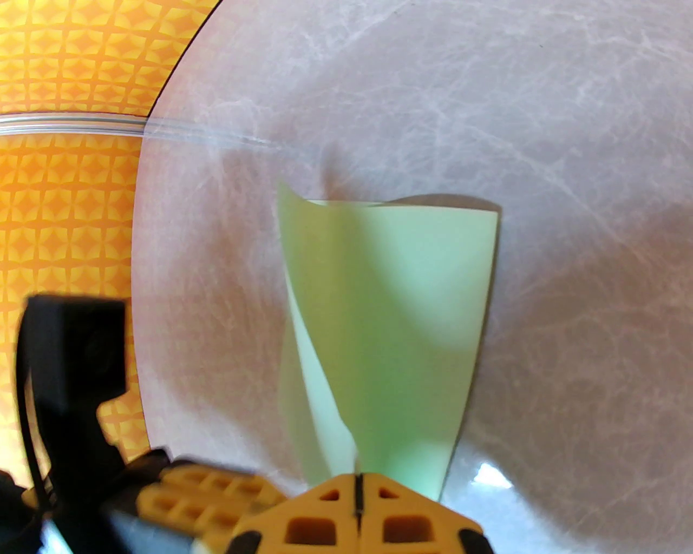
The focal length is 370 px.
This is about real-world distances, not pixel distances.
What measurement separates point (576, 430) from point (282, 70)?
0.208 meters

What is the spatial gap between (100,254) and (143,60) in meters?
0.354

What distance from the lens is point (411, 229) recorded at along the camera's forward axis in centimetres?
11.0

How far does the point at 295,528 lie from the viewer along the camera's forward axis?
69mm

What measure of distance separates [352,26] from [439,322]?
132mm

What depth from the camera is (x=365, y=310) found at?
0.126 m

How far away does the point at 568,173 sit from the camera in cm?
7.3

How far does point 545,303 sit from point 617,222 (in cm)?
2.8

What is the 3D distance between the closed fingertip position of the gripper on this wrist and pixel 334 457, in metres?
0.060

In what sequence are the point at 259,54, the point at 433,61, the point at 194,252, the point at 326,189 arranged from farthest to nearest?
the point at 194,252 > the point at 259,54 > the point at 326,189 > the point at 433,61

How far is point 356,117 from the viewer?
0.127m

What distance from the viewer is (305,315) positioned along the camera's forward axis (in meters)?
0.152

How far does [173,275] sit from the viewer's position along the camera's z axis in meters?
0.321

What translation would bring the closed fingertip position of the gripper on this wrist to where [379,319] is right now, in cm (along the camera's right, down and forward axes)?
(0.6, -4.2, 3.1)

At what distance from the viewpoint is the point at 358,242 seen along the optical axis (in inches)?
5.00

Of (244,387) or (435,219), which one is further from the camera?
(244,387)

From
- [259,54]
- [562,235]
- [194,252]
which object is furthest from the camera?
[194,252]

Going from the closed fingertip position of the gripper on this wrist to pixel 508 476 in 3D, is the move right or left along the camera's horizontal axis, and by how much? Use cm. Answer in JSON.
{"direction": "right", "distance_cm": 4.1}

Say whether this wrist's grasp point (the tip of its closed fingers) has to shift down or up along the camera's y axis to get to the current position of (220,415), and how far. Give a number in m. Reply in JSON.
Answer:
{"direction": "down", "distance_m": 0.037}

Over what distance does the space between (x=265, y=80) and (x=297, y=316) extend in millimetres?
143

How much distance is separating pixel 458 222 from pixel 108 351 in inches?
5.47

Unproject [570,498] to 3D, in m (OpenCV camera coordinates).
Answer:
(0.057, 0.053, 0.071)

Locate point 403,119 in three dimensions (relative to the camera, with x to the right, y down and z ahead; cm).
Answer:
(1.6, -6.0, 11.0)

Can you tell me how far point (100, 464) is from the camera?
10.7cm

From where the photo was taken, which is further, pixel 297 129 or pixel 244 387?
pixel 244 387

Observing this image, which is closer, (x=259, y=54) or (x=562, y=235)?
(x=562, y=235)

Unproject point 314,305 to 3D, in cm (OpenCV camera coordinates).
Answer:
(-1.6, 0.3, 14.7)
